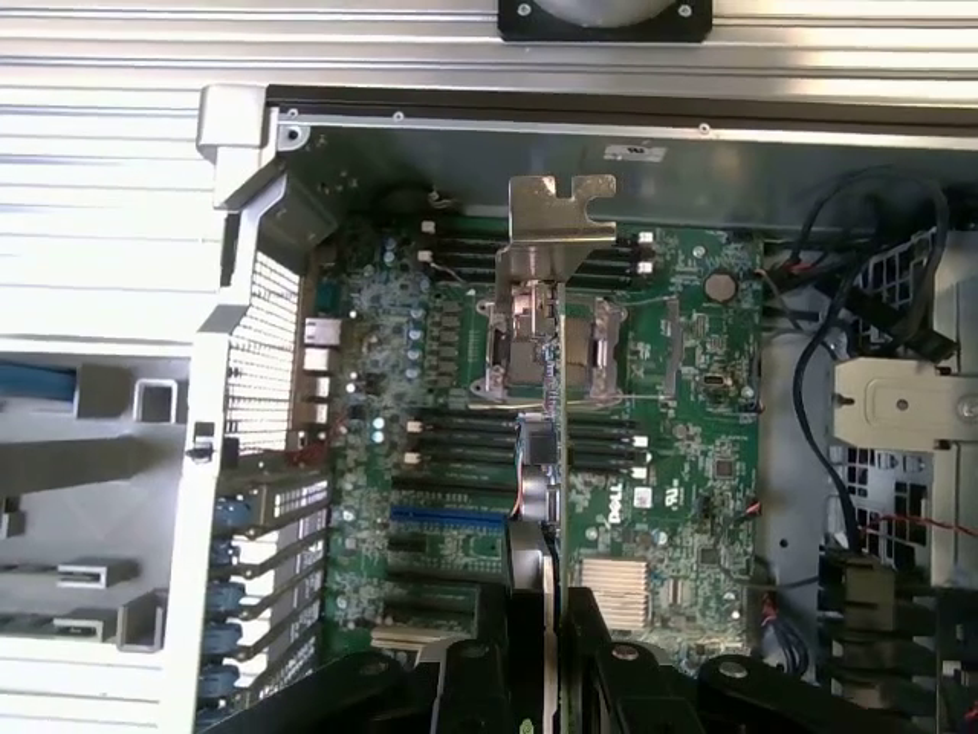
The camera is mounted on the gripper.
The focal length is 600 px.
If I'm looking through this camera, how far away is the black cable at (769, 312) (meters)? 0.407 m
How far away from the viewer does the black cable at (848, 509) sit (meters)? 0.368 m
